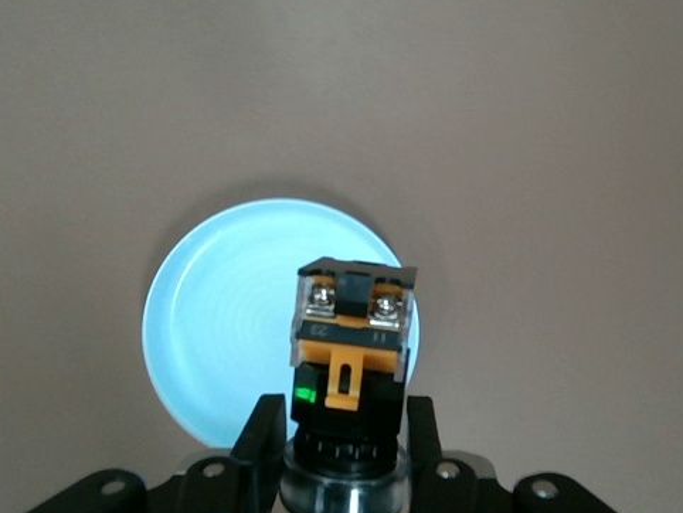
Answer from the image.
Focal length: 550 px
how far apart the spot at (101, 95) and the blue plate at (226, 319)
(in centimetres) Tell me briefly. Somewhere around 16.9 centimetres.
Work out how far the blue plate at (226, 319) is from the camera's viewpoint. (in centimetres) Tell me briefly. 39.0 centimetres from the camera.
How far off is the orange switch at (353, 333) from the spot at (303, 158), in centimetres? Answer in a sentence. My estimate is 25.3 centimetres.
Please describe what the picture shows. A black gripper holds an electrical switch component with orange and black parts above a light blue round plate on a plain greyish surface.
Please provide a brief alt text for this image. Electrical component held in a gripper over a light blue plate.
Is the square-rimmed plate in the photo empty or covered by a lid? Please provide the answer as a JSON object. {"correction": "The plate is round, not square-rimmed.", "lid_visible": false}
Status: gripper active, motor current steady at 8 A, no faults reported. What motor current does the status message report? 8 A
